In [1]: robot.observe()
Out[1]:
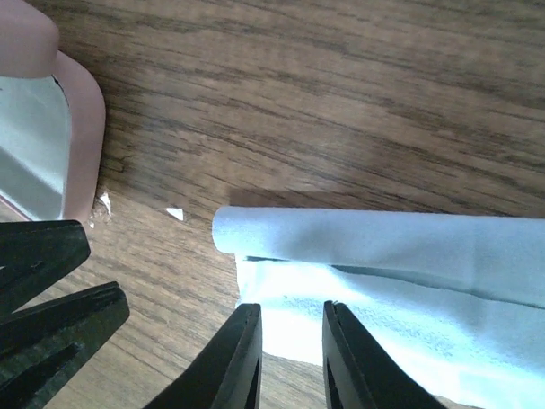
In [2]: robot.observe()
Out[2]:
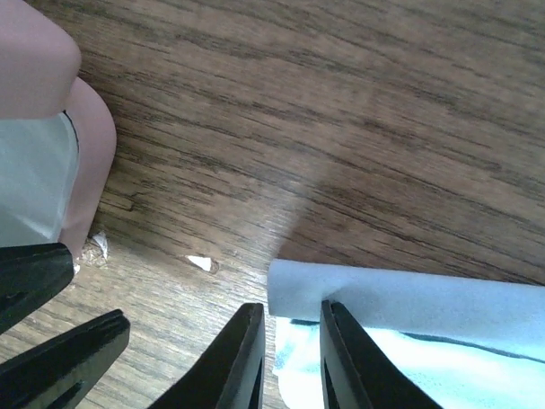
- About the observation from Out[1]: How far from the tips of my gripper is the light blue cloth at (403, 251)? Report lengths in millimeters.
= 36
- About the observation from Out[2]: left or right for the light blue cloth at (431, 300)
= right
